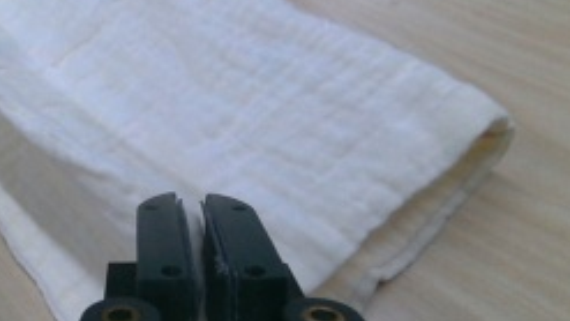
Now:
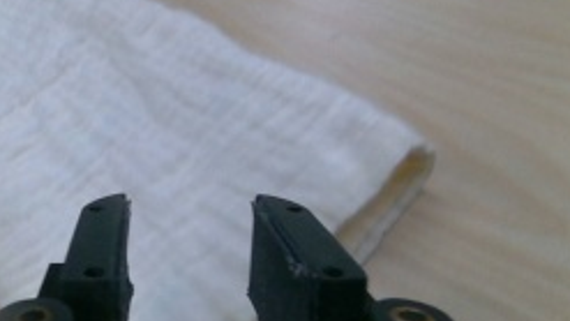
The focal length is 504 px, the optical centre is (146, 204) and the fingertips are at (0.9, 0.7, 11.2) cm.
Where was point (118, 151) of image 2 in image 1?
[156, 113]
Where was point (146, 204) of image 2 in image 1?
[183, 167]
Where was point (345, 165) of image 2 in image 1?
[415, 133]
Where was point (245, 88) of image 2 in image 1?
[300, 50]
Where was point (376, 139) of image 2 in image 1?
[453, 107]
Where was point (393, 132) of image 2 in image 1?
[473, 101]
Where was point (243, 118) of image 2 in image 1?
[296, 82]
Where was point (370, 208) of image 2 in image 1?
[434, 188]
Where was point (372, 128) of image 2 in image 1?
[448, 95]
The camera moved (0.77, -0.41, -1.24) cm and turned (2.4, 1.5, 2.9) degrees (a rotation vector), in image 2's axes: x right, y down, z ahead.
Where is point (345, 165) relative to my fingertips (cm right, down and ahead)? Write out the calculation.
In image 1: (415, 133)
Lens distortion: small
Corrected for the turn = (415, 133) rotated by (-2.4, -1.5, -2.9) degrees = (394, 142)
Parallax in x = 394 - 345 = 49 px
Pixels from centre = 394 - 146 = 248 px
Depth = (focal length · move right - pixels from centre · move ahead) / parallax = (504 · 0.77 - 248 · (-1.24)) / 49 = (388.08 - (-307.52)) / 49 = 695.6 / 49 = 14.2 cm
Right of the camera = (x - centre x) · depth / focal length = (345 - 146) · 14.2 / 504 = 5.6 cm
Down from the camera = (y - centre y) · depth / focal length = (165 - 204) · 14.2 / 504 = -1.1 cm
From the fingertips = (right, down, depth) - fingertips = (5.6, -1.1, 14.2) - (0.9, 0.7, 11.2) = (4.7, -1.8, 3.0) cm
Is that point where the fingertips would close? no
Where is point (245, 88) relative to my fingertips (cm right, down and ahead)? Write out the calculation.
In image 1: (300, 50)
Lens distortion: small
Corrected for the turn = (300, 50) rotated by (-2.4, -1.5, -2.9) degrees = (277, 67)
Parallax in x = 277 - 245 = 32 px
Pixels from centre = 277 - 146 = 131 px
Depth = (focal length · move right - pixels from centre · move ahead) / parallax = (504 · 0.77 - 131 · (-1.24)) / 32 = (388.08 - (-162.44)) / 32 = 550.52 / 32 = 17.2 cm
Right of the camera = (x - centre x) · depth / focal length = (245 - 146) · 17.2 / 504 = 3.4 cm
Down from the camera = (y - centre y) · depth / focal length = (88 - 204) · 17.2 / 504 = -4.0 cm
From the fingertips = (right, down, depth) - fingertips = (3.4, -4.0, 17.2) - (0.9, 0.7, 11.2) = (2.5, -4.7, 6.0) cm
Is that point where the fingertips would close? no
